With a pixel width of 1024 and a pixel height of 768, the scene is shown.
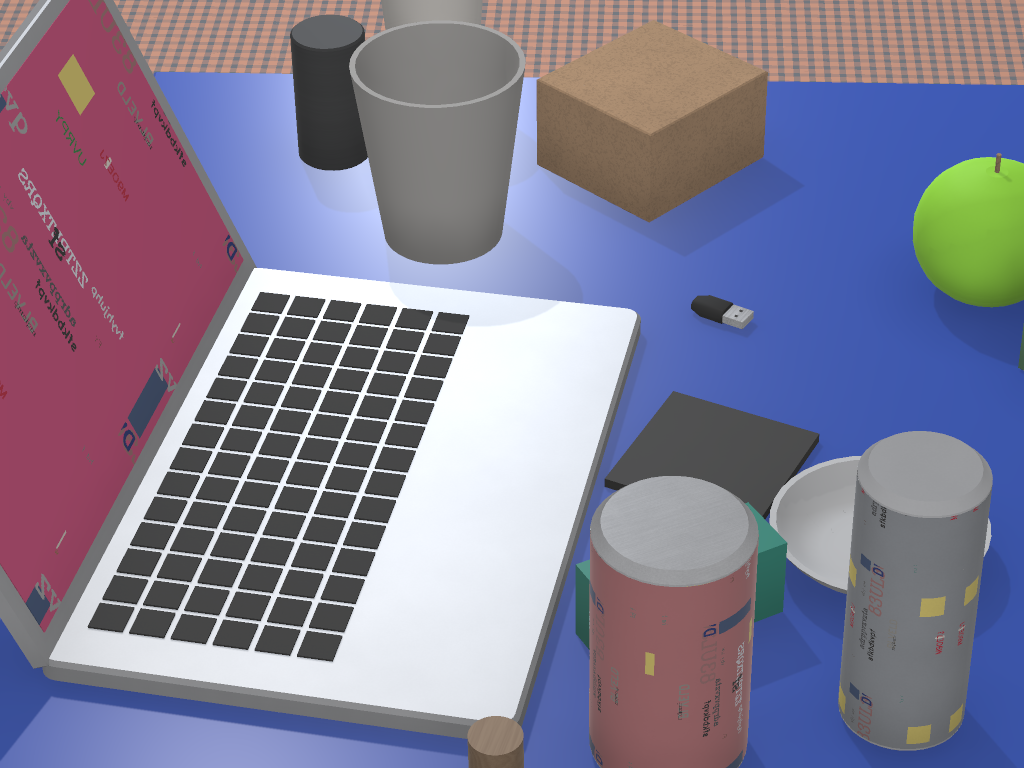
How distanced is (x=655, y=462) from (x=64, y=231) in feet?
0.98

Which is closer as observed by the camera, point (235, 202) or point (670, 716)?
point (670, 716)

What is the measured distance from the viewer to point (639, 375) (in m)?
1.30

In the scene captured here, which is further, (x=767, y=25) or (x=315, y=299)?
(x=767, y=25)

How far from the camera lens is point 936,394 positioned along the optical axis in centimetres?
128.3

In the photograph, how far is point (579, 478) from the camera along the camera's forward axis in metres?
1.21

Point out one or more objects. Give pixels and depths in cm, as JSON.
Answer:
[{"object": "box", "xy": [651, 119], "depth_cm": 139.0}, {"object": "tile", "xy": [716, 450], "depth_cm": 124.1}]

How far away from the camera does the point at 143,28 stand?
10.952ft

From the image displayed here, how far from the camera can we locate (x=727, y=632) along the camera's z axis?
1015 mm

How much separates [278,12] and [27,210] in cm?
223.1

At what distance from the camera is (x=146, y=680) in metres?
1.11

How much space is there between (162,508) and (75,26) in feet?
0.78

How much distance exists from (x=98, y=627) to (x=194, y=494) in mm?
99

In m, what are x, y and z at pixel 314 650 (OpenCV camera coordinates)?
(-0.085, 0.115, 1.120)

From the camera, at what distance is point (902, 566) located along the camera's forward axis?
40.18 inches

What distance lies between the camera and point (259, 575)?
1160 mm

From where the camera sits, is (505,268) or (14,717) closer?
(14,717)

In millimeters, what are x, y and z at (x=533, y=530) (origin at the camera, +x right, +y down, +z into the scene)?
(10, 67, 1184)
